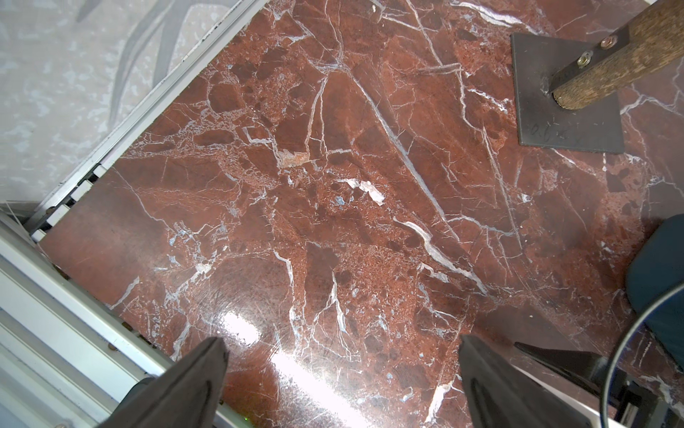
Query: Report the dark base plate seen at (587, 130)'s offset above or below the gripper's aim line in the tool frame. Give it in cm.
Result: It's 4.0 centimetres up.
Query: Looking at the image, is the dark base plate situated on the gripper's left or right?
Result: I'm going with right.
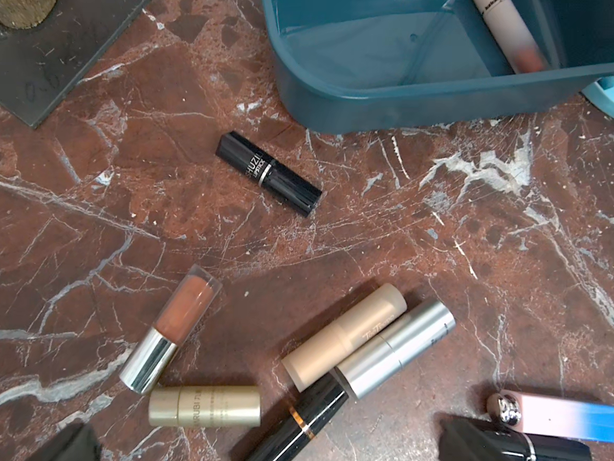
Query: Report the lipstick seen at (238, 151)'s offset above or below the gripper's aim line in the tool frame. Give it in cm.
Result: It's 3.2 centimetres up.
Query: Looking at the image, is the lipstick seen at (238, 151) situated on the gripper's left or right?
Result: I'm going with left.
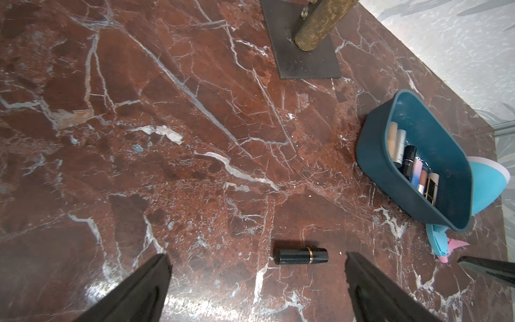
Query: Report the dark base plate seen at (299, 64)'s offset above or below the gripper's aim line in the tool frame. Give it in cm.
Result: It's 8.6 centimetres up.
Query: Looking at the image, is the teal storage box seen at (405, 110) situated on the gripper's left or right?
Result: I'm going with right.
